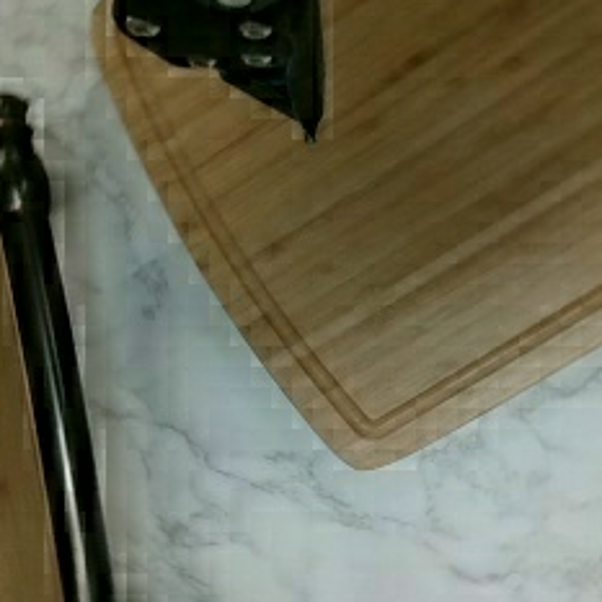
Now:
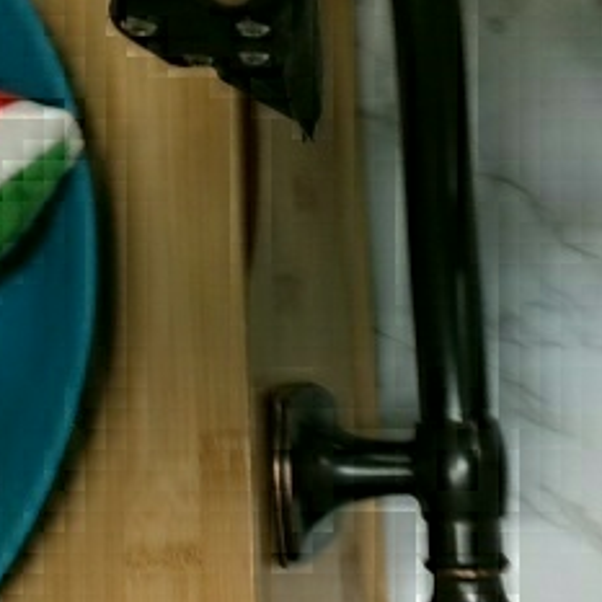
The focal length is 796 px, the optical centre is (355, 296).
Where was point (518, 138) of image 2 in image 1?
[172, 393]
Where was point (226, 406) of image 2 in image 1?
out of view
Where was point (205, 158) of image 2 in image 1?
out of view
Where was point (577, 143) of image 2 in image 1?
[212, 394]
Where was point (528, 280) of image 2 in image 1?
[190, 497]
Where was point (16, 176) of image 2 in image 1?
out of view
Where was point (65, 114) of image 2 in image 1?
out of view
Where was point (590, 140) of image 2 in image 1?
[220, 392]
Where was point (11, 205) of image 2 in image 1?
out of view
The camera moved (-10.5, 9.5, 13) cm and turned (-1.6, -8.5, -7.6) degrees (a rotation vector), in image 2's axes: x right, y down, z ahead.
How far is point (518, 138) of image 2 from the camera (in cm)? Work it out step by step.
Same point in image 1: (172, 393)
Lens distortion: small
Corrected for the turn = (172, 393) rotated by (1.6, 8.5, 7.6) degrees = (284, 352)
Parallax in x = 284 - 518 = -234 px
Pixels from centre = 284 - 355 = -71 px
Depth = (focal length * move right - pixels from centre * move ahead) / parallax = (796 * (-10.5) - (-71) * 13) / (-234) = (-8358 - (-923)) / (-234) = -7435 / (-234) = 31.8 cm
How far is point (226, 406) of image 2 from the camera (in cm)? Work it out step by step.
Same point in image 1: out of view, so can't triangulate
Depth by eye ≈ 20.4 cm
